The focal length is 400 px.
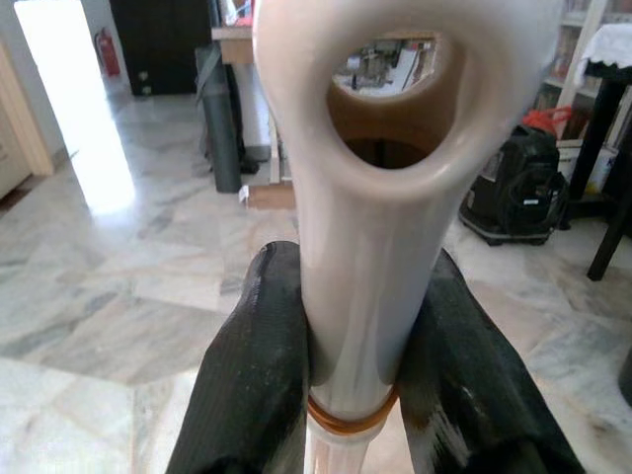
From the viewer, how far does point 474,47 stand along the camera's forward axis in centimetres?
5.7

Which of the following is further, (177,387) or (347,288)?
(177,387)

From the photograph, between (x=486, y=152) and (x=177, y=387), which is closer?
(x=486, y=152)

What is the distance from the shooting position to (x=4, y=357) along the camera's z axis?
3.432ft

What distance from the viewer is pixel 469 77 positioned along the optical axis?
6.3 centimetres

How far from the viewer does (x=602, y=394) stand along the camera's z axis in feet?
3.103

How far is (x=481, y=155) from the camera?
64 millimetres

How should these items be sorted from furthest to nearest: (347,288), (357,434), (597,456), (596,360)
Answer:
(596,360) > (597,456) > (357,434) > (347,288)

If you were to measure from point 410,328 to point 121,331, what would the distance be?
48.18 inches

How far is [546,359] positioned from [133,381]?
1.042m

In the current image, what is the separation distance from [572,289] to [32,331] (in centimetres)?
161.3

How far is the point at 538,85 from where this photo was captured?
0.213 feet

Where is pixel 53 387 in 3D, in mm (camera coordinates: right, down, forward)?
(-646, 369, 971)

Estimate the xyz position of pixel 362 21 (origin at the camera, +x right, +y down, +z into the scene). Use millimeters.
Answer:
(5, -25, 47)

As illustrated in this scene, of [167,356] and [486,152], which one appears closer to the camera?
[486,152]

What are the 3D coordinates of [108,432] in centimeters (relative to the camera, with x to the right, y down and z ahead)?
(-46.6, 43.3, 88.1)

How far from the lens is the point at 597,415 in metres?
0.904

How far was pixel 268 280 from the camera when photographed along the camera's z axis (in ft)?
0.234

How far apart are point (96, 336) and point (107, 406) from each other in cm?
24.6

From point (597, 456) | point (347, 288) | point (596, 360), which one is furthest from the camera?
point (596, 360)

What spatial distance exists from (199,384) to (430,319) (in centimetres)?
3.9

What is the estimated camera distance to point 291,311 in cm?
6.7
